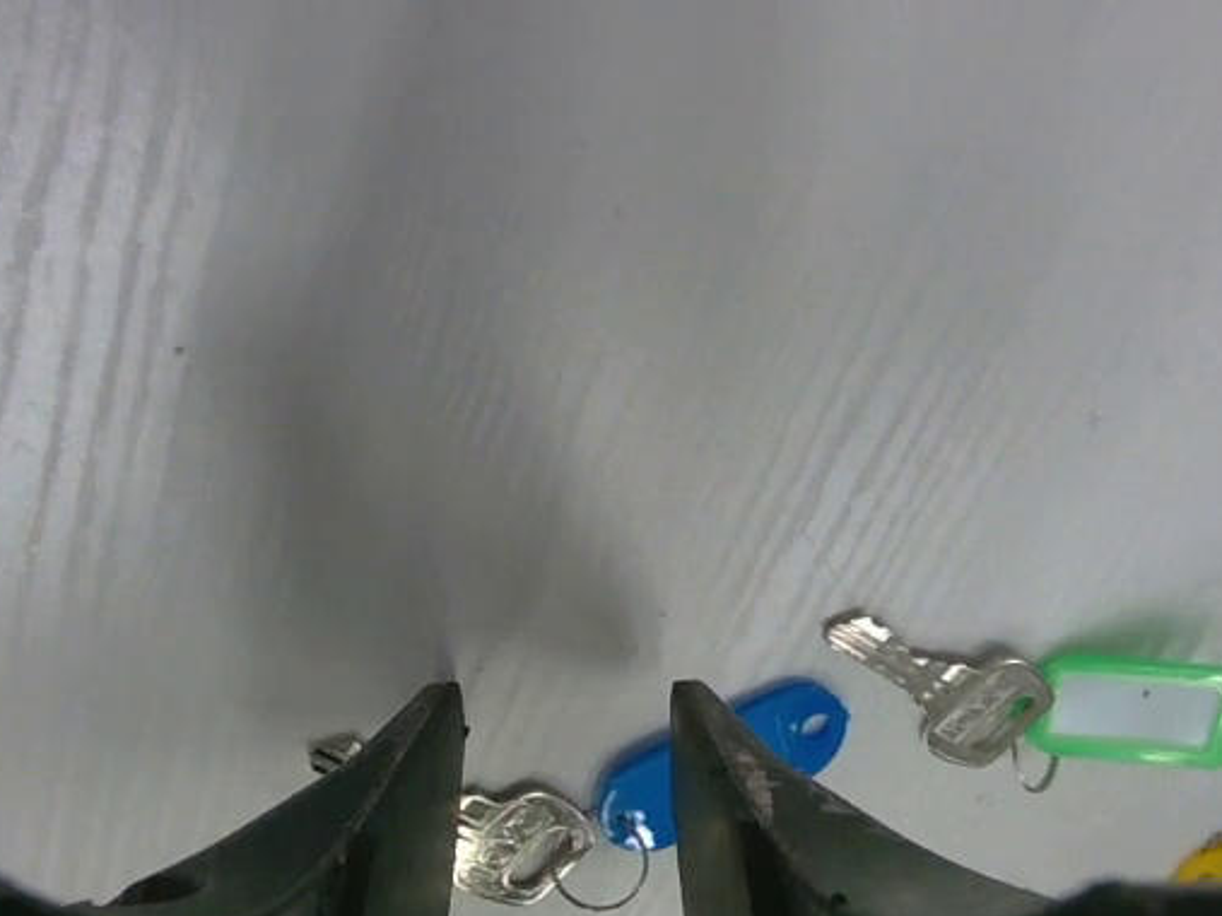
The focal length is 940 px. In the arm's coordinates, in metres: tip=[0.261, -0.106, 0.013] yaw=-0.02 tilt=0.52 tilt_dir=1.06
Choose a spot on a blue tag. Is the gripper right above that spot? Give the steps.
Blue tag: pixel (799, 721)
Spot straight below the gripper: (552, 680)
Gap right in the picture ≈ 0.044 m
Gap up in the picture ≈ -0.014 m
Picture right, in the arm's axes = (cos(yaw), sin(yaw)) = (cos(-0.02), sin(-0.02)) = (1.000, -0.020)
Picture up, in the arm's axes = (-sin(yaw), cos(yaw)) = (0.020, 1.000)
Move = gap right × picture right + gap up × picture up = 0.044 × (1.000, -0.020) + (-0.014) × (0.020, 1.000) = (0.044, -0.015) m
Goal = tip + move = (0.261, -0.106) + (0.044, -0.015) = (0.305, -0.121) m
Length of the move = √(0.044² + (-0.015)²) = 0.046 m
Lined up (within 0.02 m)? 0.046 ≥ 0.02, so no
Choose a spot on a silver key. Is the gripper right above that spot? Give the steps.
Silver key: pixel (982, 705)
Spot straight below the gripper: (552, 680)
Gap right in the picture ≈ 0.083 m
Gap up in the picture ≈ -0.017 m
Picture right, in the arm's axes = (cos(yaw), sin(yaw)) = (cos(-0.02), sin(-0.02)) = (1.000, -0.020)
Picture up, in the arm's axes = (-sin(yaw), cos(yaw)) = (0.020, 1.000)
Move = gap right × picture right + gap up × picture up = 0.083 × (1.000, -0.020) + (-0.017) × (0.020, 1.000) = (0.083, -0.019) m
Goal = tip + move = (0.261, -0.106) + (0.083, -0.019) = (0.344, -0.125) m
Length of the move = √(0.083² + (-0.019)²) = 0.085 m
Lined up (within 0.02 m)? 0.085 ≥ 0.02, so no
